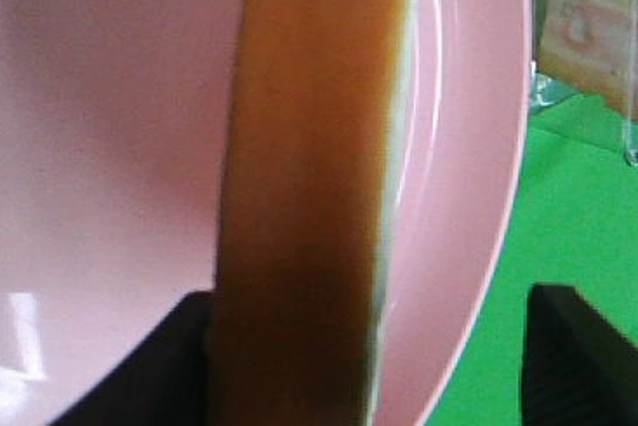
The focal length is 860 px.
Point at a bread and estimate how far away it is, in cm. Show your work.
Location: (325, 40)
Edges: (222, 185), (393, 204)
Size in pixels = √((393 − 222)² + (204 − 185)²) = 172 px
True size ≈ 1.9 cm
Depth = focal length × true size ÷ size in pixels = 860 × 1.9 ÷ 172 = 9.5 cm
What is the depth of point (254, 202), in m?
0.092
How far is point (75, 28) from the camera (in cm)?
16.7
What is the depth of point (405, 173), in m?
0.246
